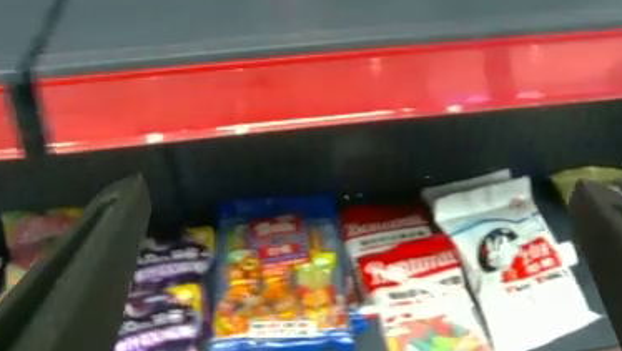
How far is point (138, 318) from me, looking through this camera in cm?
Its depth is about 63.6 cm.
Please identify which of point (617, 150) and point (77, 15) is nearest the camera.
Point (77, 15).
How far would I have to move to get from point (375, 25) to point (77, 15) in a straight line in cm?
roughly 18.2 cm
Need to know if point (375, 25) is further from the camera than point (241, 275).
Nope.
